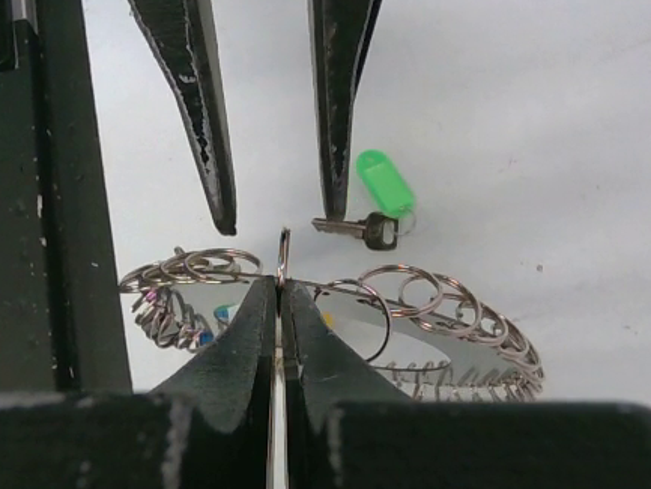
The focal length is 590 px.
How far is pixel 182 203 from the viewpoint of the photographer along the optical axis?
14.34 inches

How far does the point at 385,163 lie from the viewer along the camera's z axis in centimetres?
37.2

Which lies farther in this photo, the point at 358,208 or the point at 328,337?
the point at 358,208

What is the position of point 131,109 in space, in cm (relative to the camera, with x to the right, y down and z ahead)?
(-13.1, -9.1, 38.5)

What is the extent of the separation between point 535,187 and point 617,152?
0.059 meters

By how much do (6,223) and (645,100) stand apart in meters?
0.418

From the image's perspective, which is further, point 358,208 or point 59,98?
point 59,98

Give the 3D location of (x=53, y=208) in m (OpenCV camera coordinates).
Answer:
(-0.177, -0.023, 0.368)

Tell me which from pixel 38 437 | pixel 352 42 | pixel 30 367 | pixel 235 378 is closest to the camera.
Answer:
pixel 38 437

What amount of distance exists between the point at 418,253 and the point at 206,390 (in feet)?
0.936

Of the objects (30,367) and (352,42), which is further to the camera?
(30,367)

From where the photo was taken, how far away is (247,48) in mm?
400

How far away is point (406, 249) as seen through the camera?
0.357 meters

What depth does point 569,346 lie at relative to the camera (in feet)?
1.116

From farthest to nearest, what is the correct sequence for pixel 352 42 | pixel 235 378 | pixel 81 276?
pixel 81 276
pixel 352 42
pixel 235 378

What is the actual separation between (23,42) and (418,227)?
303 millimetres

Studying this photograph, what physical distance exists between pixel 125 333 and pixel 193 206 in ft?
0.284

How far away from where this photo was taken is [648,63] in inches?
15.79

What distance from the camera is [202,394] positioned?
7.8 centimetres

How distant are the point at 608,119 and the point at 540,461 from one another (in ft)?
1.320

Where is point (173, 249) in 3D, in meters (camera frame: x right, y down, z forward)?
(-0.093, 0.003, 0.355)

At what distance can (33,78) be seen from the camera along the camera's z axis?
389 mm

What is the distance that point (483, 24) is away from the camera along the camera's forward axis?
0.409 meters
